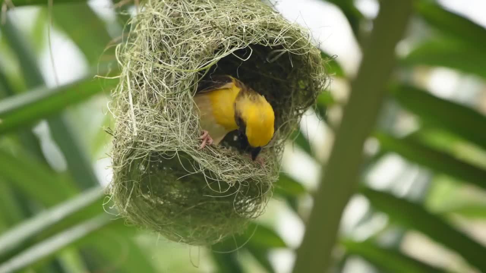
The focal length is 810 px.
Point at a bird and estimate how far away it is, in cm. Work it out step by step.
Position in the image: (234, 113)
Edge pixels: (198, 87), (270, 140)
Span in the image = sqrt((270 - 198)**2 + (140 - 87)**2) = 89 px
Physical span ~ 6.5 cm
Distance = focal length * physical span / span in the image = 810 * 6.5 / 89 = 59.2 cm
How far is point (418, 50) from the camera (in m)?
0.616
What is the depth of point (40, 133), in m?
0.658
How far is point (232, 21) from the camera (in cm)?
52.6
